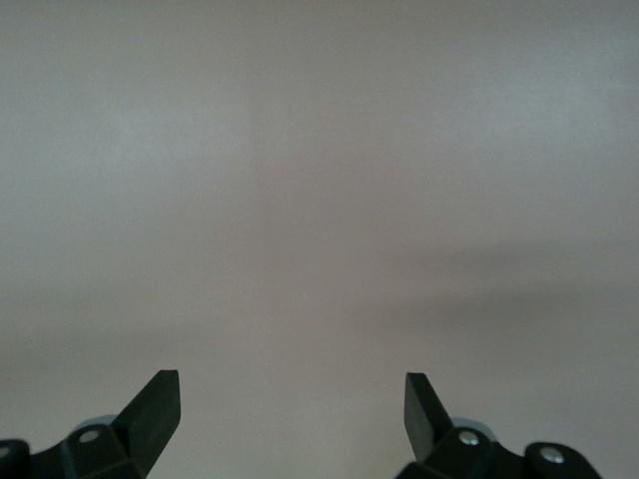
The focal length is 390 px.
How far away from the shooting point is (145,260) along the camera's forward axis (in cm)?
53.0

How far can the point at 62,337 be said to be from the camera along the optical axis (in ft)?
1.797

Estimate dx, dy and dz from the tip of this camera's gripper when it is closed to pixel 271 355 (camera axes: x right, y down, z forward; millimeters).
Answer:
(-62, 104, 388)

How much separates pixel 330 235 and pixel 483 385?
1.028ft

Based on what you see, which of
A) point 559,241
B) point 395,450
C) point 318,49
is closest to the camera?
point 318,49

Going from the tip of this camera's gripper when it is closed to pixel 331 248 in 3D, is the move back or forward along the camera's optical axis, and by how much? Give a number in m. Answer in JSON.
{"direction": "forward", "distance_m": 0.362}

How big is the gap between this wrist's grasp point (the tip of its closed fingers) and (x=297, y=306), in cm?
37.8

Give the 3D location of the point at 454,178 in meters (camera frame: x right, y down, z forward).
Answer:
(0.176, -0.083, 0.510)

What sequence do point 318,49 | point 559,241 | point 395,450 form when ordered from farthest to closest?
point 395,450, point 559,241, point 318,49

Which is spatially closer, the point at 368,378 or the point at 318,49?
the point at 318,49

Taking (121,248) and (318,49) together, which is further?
(121,248)

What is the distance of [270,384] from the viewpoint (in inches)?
21.98

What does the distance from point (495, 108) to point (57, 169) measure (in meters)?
0.582

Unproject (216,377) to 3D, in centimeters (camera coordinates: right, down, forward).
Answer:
(-15.3, 19.8, 55.7)

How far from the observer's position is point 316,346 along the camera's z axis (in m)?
0.549

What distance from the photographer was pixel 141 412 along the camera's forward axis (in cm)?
11.8

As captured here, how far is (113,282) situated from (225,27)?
372mm

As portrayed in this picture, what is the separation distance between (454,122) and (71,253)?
1.793ft

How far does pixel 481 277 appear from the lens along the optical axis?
0.531 meters

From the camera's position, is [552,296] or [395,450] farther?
[395,450]

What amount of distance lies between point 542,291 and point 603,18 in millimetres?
356

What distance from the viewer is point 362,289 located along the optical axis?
535 mm

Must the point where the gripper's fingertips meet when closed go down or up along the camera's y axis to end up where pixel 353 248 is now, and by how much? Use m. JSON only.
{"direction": "up", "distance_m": 0.049}

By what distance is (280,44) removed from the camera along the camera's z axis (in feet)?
1.591

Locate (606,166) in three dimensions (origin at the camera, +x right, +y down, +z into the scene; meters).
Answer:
(0.377, -0.099, 0.507)

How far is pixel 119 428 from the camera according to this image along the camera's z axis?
0.371 feet

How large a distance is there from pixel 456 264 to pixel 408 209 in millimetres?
103
